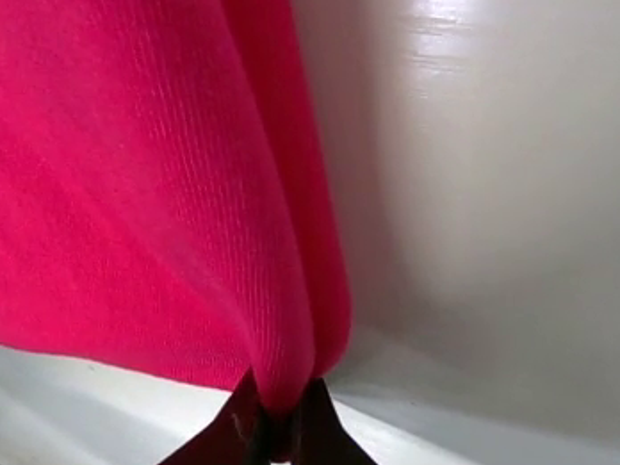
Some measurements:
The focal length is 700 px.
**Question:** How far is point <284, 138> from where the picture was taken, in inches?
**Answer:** 4.2in

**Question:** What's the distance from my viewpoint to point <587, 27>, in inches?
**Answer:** 2.8in

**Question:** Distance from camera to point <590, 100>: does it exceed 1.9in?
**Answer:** Yes

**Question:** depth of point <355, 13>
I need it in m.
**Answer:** 0.085m

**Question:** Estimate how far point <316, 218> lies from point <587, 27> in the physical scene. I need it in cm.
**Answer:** 5.2cm

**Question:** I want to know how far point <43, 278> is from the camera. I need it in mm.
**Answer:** 158mm

